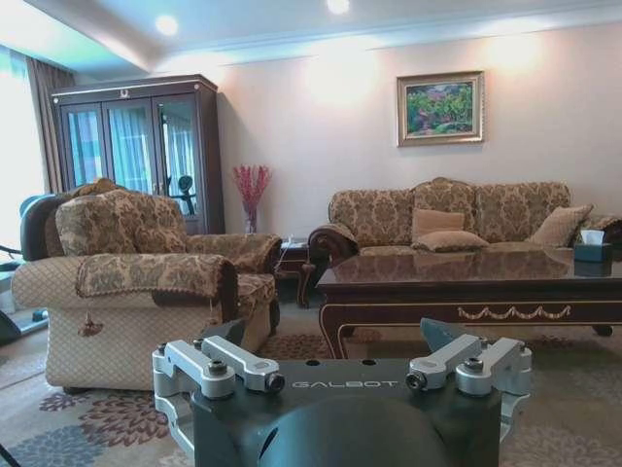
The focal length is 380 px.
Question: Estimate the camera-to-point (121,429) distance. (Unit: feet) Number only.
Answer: 5.0

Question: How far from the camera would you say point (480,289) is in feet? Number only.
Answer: 5.4

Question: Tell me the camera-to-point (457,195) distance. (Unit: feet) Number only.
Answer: 11.3

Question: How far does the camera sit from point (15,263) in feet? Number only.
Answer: 8.8

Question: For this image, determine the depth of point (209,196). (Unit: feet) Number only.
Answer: 12.1

